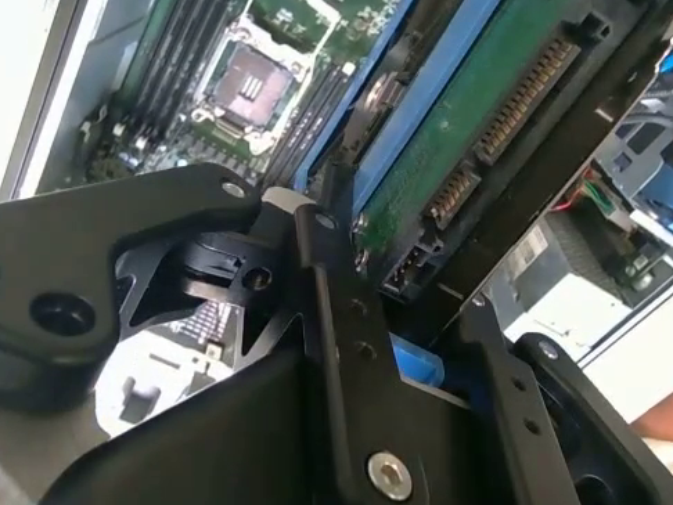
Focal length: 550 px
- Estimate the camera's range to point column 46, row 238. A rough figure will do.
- approximately 8 centimeters
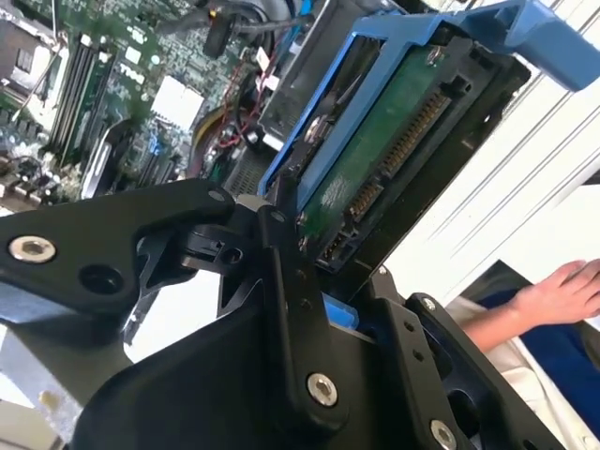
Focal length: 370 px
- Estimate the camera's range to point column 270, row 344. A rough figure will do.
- approximately 8 centimeters
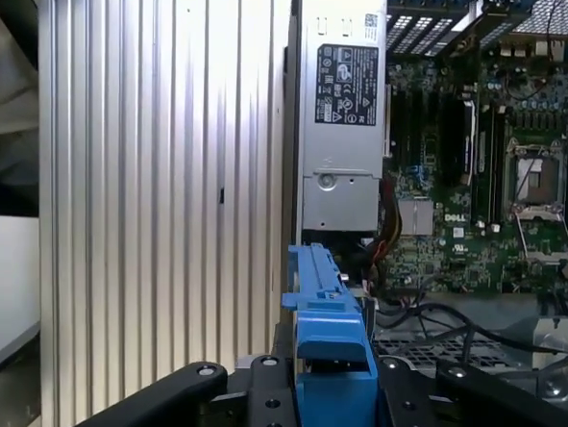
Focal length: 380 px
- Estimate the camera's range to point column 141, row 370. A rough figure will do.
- approximately 48 centimeters
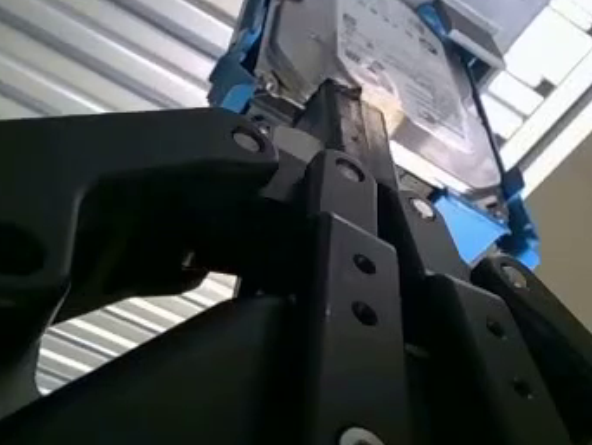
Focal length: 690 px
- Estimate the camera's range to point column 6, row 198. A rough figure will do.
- approximately 8 centimeters
